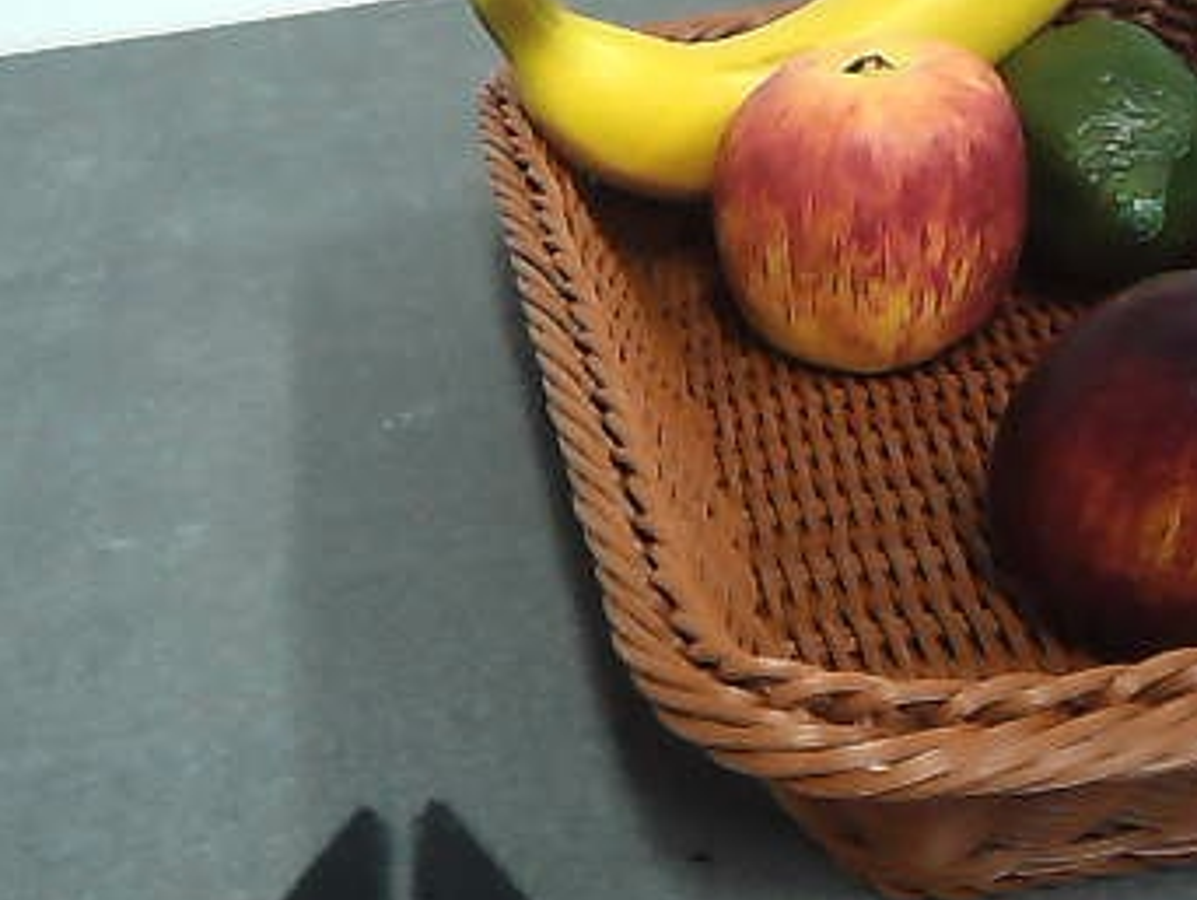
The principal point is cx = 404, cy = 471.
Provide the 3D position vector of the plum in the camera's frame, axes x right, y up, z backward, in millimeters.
126, 2, -256

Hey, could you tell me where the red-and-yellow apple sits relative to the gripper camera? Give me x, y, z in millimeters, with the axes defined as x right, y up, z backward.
100, 58, -341

